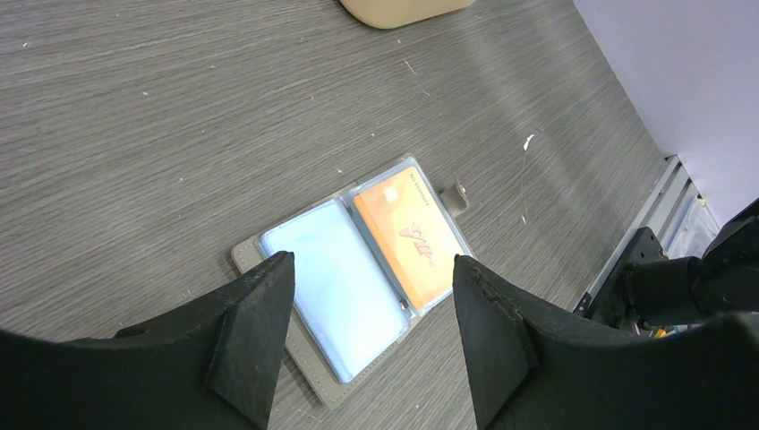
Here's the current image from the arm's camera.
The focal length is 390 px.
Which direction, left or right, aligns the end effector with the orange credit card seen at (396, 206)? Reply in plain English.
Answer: The orange credit card? right.
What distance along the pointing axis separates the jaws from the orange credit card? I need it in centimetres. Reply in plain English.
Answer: 9.1 cm in the pointing direction.
